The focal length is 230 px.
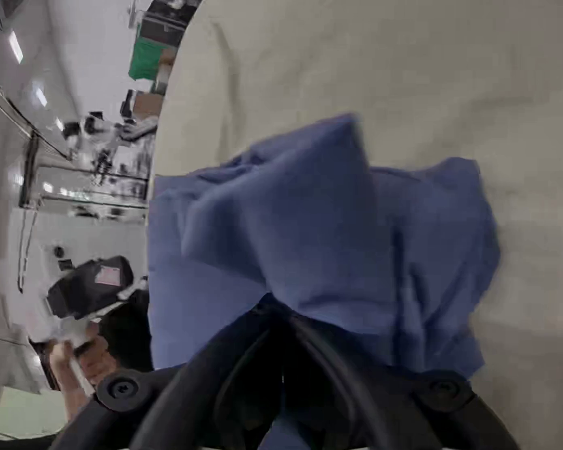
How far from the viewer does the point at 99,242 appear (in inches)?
64.46

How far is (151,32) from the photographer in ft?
10.656

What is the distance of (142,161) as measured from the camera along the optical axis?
9.847 feet

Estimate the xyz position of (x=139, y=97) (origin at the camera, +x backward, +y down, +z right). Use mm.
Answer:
(-5206, -3610, -4205)

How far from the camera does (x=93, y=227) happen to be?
163.6cm

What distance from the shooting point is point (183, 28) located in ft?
11.086

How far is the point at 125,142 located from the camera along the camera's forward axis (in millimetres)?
2114

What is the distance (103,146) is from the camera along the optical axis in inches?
73.76

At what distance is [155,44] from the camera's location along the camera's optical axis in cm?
365.8

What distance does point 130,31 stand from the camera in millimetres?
4479
